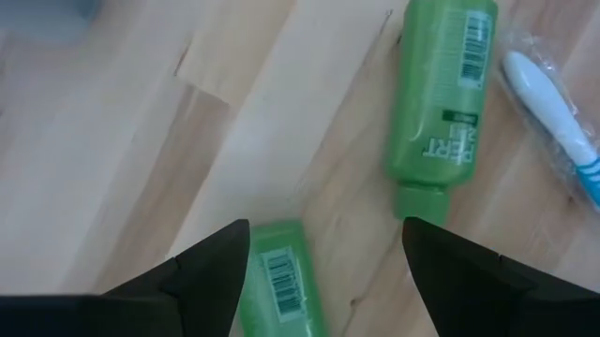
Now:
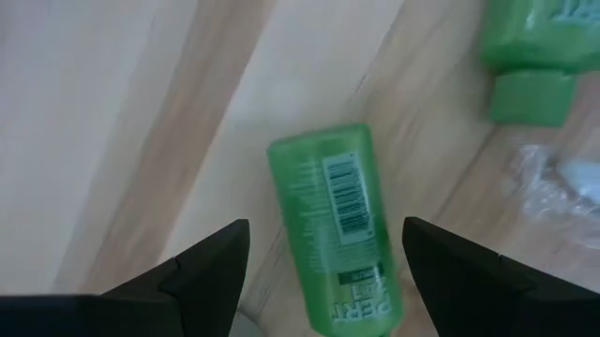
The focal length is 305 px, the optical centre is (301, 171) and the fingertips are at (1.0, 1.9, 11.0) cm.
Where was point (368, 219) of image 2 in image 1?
[300, 302]
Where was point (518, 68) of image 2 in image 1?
[410, 183]
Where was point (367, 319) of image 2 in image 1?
out of view
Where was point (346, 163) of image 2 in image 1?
[282, 256]
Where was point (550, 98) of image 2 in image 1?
[433, 207]
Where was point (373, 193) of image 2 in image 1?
[306, 279]
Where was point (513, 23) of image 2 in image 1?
[401, 153]
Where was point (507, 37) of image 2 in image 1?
[397, 163]
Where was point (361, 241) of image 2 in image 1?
[296, 319]
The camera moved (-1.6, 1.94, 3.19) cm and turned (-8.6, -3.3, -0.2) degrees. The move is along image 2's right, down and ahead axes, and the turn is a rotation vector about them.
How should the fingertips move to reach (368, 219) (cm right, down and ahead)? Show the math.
Match in image 1: (300, 302)
Lens distortion: small
Without the rotation = (300, 302) rotated by (8.6, 3.3, 0.2) degrees = (317, 251)
Shift in x = 317 - 368 = -51 px
Pixels from centre = 317 - 301 = 16 px
Depth = (focal length * move right - pixels from centre * move ahead) / shift = (305 * (-1.6) - 16 * 3.19) / (-51) = (-488 - 51.04) / (-51) = -539.04 / (-51) = 10.6 cm
Right of the camera = (x - centre x) * depth / focal length = (368 - 301) * 10.6 / 305 = 2.3 cm
Down from the camera = (y - centre y) * depth / focal length = (219 - 171) * 10.6 / 305 = 1.7 cm
Offset = (right, down, depth) - fingertips = (2.3, 1.7, 10.6) - (1.0, 1.9, 11.0) = (1.3, -0.2, -0.4) cm
Between the fingers? yes
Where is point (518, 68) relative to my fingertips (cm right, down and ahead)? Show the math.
Match in image 1: (410, 183)
Lens distortion: small
Without the rotation = (410, 183) rotated by (8.6, 3.3, 0.2) degrees = (431, 137)
Shift in x = 431 - 518 = -87 px
Pixels from centre = 431 - 301 = 130 px
Depth = (focal length * move right - pixels from centre * move ahead) / shift = (305 * (-1.6) - 130 * 3.19) / (-87) = (-488 - 414.7) / (-87) = -902.7 / (-87) = 10.4 cm
Right of the camera = (x - centre x) * depth / focal length = (518 - 301) * 10.4 / 305 = 7.4 cm
Down from the camera = (y - centre y) * depth / focal length = (68 - 171) * 10.4 / 305 = -3.5 cm
Offset = (right, down, depth) - fingertips = (7.4, -3.5, 10.4) - (1.0, 1.9, 11.0) = (6.4, -5.4, -0.6) cm
Between the fingers? no
